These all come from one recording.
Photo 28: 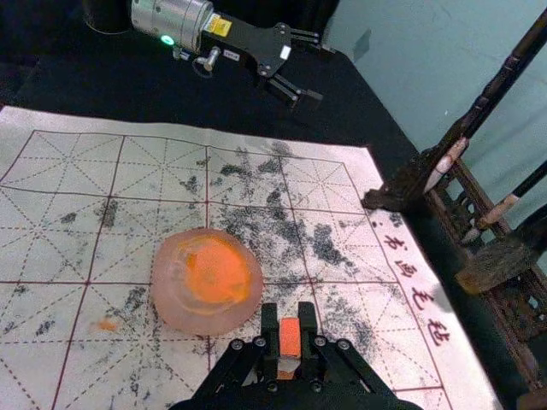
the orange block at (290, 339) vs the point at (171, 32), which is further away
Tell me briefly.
It's the point at (171, 32).
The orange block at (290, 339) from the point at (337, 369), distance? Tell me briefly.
Best guess: 0.025 metres.
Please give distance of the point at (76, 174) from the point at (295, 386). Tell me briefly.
My estimate is 0.338 metres.
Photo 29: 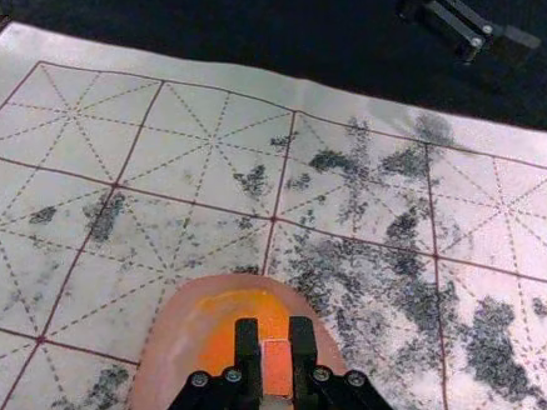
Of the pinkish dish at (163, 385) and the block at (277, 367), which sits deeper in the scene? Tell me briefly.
The pinkish dish sits farther back.
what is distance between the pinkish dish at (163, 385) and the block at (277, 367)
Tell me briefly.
Roughly 0.086 metres in a straight line.
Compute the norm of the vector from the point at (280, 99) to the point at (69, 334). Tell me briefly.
Straight line: 0.218 metres.
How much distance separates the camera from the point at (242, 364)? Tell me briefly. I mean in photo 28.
Looks like 0.132 metres.
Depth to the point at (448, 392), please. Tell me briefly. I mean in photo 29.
0.250 metres from the camera.
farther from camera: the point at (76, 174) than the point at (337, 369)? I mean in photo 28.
yes
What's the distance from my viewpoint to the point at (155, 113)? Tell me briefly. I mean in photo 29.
0.337 metres.
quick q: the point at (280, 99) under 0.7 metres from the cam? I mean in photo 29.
yes
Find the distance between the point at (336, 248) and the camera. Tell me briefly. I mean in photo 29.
The camera is 0.293 metres from the point at (336, 248).
